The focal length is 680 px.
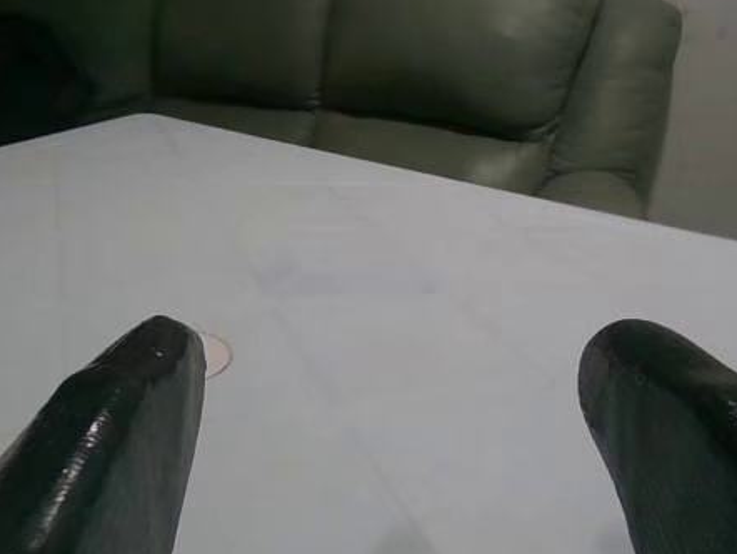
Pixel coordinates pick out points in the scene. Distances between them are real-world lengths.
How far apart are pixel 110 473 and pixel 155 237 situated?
44.5 centimetres

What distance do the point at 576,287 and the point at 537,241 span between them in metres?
0.084

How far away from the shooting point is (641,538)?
0.086 metres

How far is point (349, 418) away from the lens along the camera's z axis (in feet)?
0.988

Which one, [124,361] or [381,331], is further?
[381,331]

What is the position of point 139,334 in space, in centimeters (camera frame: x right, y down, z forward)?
(-3.3, 0.8, 9.4)

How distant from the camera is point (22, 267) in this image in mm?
427

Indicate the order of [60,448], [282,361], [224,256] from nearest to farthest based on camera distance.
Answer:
[60,448] < [282,361] < [224,256]

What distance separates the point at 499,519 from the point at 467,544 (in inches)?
0.72

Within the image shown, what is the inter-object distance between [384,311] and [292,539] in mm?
187

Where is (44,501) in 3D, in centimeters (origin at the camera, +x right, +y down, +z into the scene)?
(-2.9, 2.0, 5.7)

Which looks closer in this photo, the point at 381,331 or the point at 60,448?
the point at 60,448

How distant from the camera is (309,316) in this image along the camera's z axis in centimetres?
39.0

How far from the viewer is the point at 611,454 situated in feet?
0.314

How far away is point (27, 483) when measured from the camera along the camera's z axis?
0.059 metres

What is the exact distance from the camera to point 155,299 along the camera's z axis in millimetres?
398

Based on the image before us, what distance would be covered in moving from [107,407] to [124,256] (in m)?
0.411

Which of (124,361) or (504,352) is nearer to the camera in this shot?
(124,361)

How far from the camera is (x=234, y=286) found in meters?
0.422

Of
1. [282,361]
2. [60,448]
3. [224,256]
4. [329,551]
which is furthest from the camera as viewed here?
[224,256]

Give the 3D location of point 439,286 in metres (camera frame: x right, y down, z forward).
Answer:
(0.045, 0.006, 0.440)

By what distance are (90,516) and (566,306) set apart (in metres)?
0.393

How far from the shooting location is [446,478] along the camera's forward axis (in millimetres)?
268
